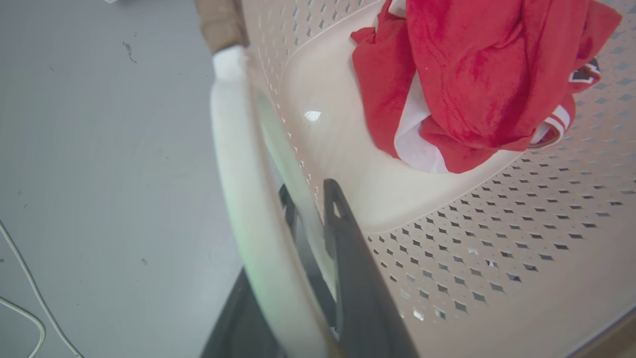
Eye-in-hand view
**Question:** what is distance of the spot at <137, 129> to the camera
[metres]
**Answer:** 0.366

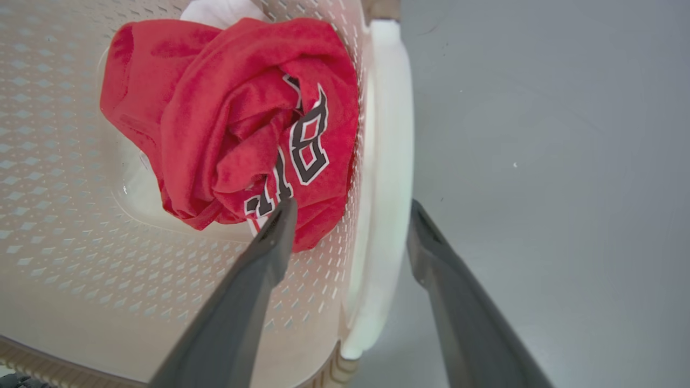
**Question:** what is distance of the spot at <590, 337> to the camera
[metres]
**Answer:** 0.267

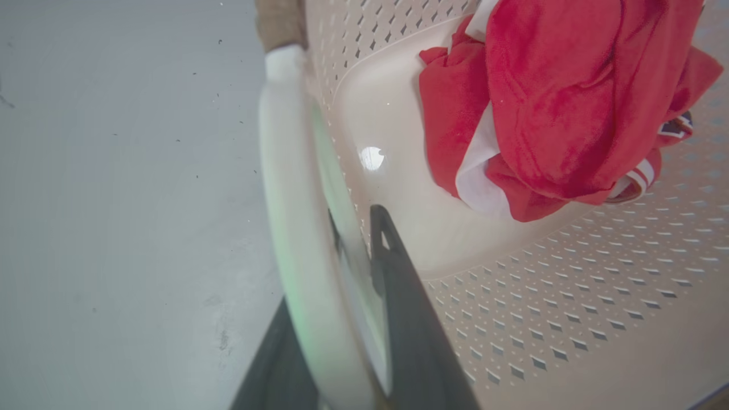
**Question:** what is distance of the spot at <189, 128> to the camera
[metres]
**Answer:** 0.211

